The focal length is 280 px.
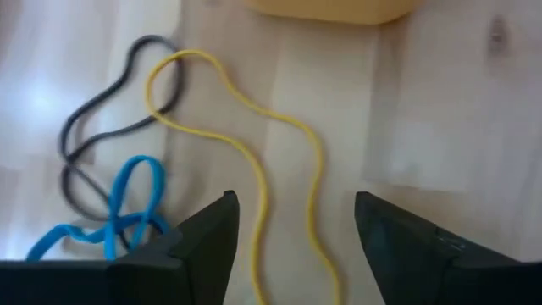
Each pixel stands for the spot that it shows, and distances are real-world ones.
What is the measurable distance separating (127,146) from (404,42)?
0.140m

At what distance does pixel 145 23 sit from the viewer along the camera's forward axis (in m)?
0.140

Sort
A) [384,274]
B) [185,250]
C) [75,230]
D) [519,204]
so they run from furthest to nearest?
[75,230], [519,204], [384,274], [185,250]

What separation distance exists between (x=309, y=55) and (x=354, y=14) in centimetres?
2.6

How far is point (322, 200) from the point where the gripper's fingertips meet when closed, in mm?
16

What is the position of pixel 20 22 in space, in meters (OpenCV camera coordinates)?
(-0.141, -0.074, 0.152)

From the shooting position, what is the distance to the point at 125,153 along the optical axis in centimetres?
13.7

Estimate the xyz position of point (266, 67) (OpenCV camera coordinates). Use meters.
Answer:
(-0.003, -0.041, 0.129)

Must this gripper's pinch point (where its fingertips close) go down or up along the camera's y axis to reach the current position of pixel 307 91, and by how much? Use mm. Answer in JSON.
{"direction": "up", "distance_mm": 48}

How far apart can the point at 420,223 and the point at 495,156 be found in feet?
0.208

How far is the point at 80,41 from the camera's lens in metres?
0.145

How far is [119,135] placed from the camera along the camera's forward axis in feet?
0.453

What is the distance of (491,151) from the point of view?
0.112 meters

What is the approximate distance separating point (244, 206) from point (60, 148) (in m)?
0.103

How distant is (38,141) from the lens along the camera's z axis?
0.477ft

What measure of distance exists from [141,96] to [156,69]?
0.015 metres

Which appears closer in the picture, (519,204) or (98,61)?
(519,204)

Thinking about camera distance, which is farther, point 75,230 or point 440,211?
point 75,230

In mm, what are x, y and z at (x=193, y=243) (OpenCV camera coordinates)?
(-19, 21, 65)

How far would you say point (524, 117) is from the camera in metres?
0.111

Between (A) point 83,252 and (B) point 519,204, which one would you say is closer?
(B) point 519,204

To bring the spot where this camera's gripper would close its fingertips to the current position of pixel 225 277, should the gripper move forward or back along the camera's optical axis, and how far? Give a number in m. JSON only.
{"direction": "back", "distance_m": 0.022}

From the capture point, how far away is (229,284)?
12.5cm

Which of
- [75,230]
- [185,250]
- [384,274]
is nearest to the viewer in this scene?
[185,250]

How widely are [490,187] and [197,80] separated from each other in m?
0.137

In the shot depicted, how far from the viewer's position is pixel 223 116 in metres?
0.130

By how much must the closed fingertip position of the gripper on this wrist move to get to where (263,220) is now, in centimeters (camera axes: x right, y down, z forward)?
(-1.4, 1.1, 1.5)
